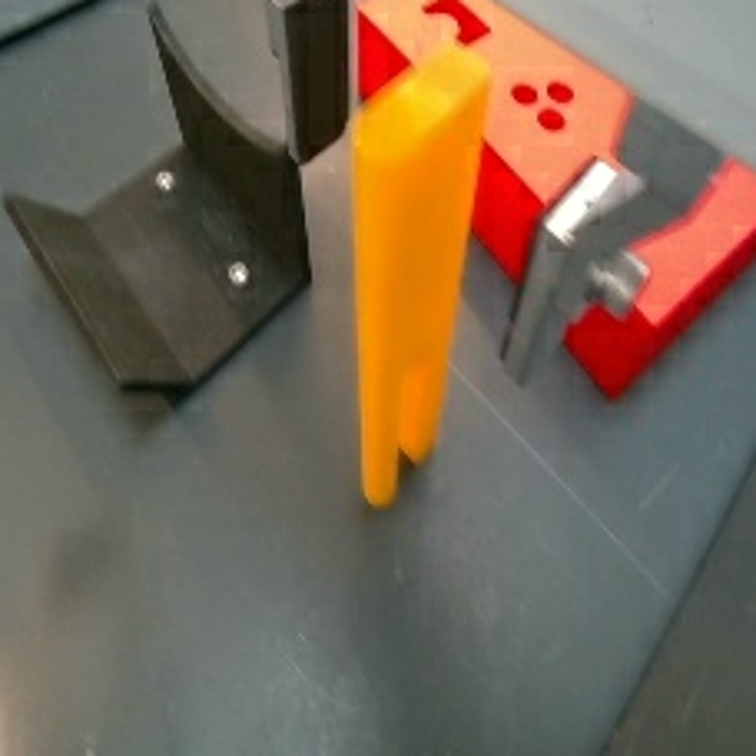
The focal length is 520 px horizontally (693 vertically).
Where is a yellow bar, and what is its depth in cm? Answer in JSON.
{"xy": [419, 144], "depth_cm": 11.6}
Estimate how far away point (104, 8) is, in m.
0.409
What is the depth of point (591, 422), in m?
0.254
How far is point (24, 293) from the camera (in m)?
0.285
